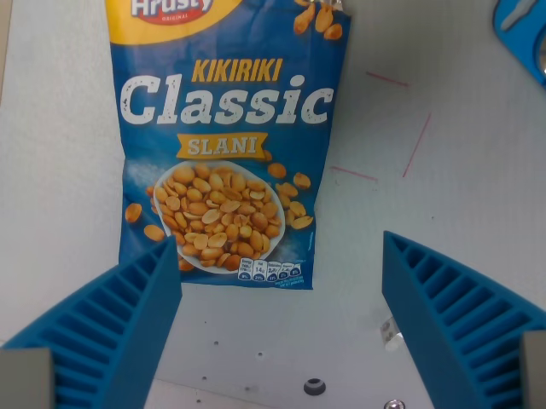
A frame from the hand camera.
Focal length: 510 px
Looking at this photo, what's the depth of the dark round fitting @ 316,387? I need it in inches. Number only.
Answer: 18.1
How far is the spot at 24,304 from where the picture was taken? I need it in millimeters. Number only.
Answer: 418
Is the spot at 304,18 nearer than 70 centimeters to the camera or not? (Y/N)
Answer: Y
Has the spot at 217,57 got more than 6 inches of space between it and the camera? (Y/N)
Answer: Y
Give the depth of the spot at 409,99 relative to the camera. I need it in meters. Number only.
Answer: 0.343
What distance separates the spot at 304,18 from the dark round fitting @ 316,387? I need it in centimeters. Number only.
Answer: 31.4
